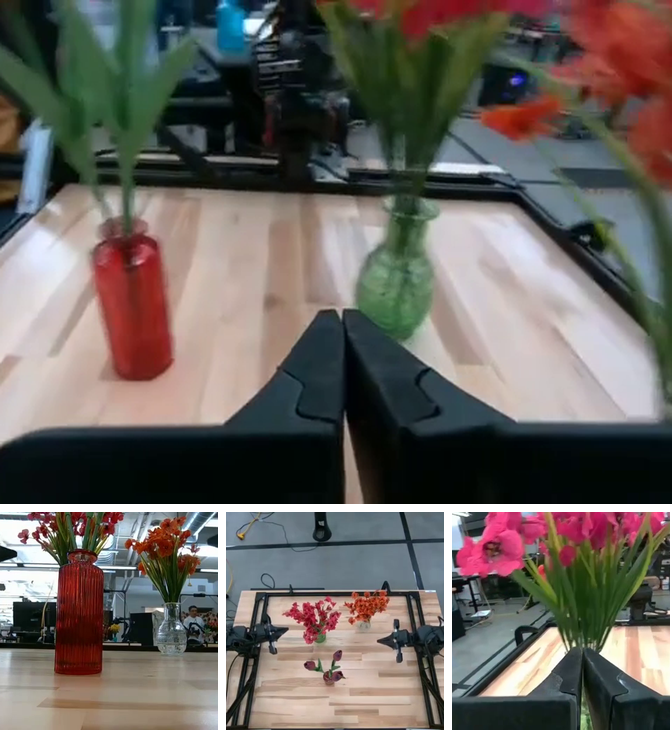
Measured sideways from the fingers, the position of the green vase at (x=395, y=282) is seventy-four millimetres right.
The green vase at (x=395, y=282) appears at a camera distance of four hundred two millimetres.
